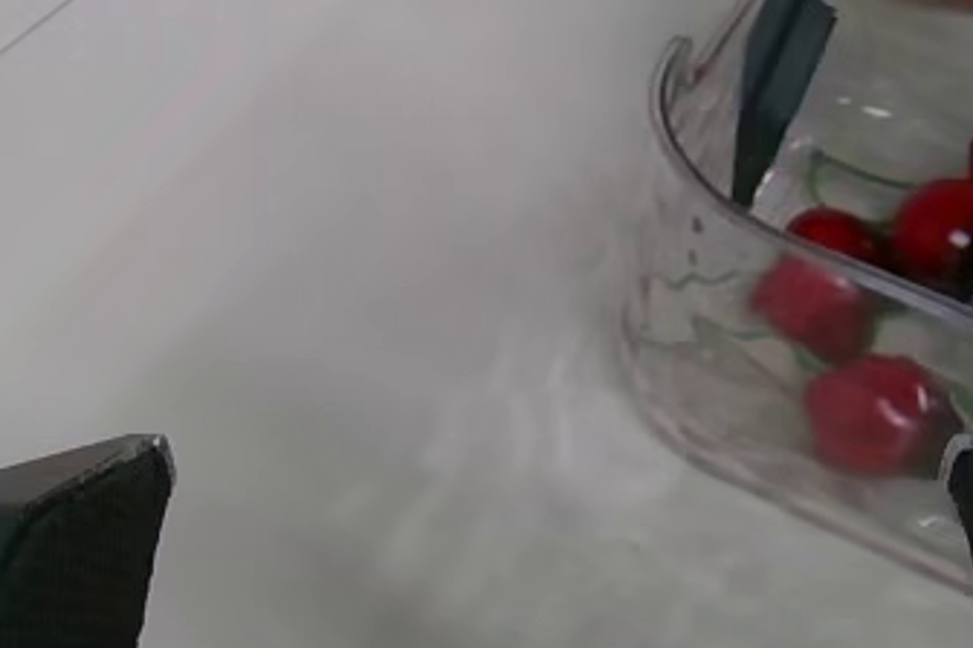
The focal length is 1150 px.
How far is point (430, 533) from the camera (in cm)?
23.2
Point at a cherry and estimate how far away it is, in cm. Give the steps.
Pixel: (881, 418)
Endpoints: (809, 416), (957, 416)
Span in pixels = 957 - 809 = 148 px
Actual span ~ 2.8 cm
Depth = focal length * actual span / span in pixels = 1150 * 2.8 / 148 = 21.8 cm
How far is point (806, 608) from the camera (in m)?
0.226
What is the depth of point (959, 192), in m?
0.267
